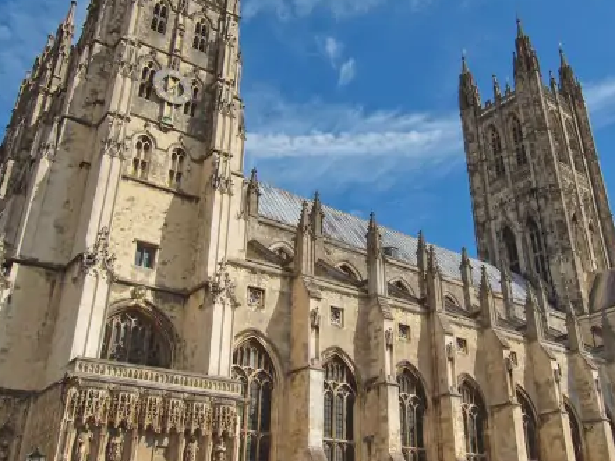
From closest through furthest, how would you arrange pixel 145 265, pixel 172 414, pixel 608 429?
pixel 172 414
pixel 145 265
pixel 608 429

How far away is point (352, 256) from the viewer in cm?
3383

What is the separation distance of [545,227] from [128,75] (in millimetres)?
31893

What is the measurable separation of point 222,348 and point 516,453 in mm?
13357

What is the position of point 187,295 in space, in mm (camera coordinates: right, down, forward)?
(-4092, 2262, 22984)

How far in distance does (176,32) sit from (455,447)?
20675 millimetres

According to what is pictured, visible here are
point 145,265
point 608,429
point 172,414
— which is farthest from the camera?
point 608,429

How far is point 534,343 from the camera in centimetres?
3080

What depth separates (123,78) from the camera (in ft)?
83.7

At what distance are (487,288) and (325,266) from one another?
7983 millimetres

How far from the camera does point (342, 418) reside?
23.9 meters

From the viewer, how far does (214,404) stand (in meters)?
19.0

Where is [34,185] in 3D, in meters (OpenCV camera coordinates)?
(-9.22, -1.52, 23.16)

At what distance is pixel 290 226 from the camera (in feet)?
106

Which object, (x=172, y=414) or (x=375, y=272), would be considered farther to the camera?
(x=375, y=272)

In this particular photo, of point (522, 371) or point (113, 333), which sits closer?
point (113, 333)

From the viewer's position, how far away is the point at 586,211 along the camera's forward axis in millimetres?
47287

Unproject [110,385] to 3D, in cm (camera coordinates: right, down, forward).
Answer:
(-518, 411, 1793)

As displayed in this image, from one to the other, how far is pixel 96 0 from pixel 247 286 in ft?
56.9

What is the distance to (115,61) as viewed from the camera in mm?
26126

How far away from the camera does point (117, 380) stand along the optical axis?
18.1 metres

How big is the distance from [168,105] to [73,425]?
535 inches

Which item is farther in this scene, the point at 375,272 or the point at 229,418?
the point at 375,272
